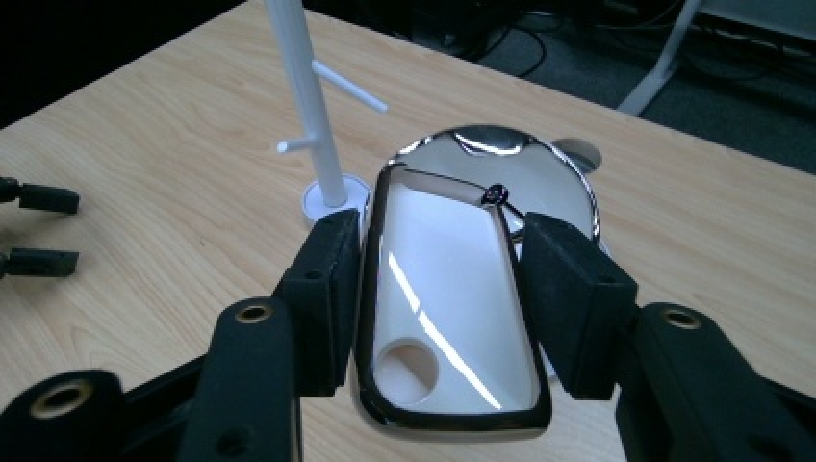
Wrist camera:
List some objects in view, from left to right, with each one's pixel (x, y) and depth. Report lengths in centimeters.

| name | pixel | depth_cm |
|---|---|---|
| white rack stand | [331, 191] | 33.9 |
| round silver mirror | [537, 176] | 24.6 |

